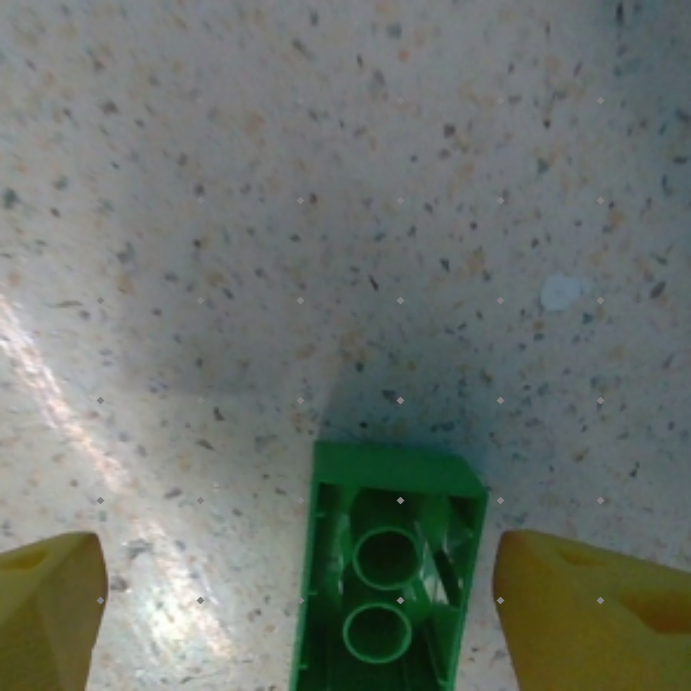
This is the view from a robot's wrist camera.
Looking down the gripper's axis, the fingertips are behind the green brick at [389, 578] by 0.8 centimetres.
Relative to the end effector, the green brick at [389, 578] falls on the right.
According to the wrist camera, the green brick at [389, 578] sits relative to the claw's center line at 1.3 centimetres down.
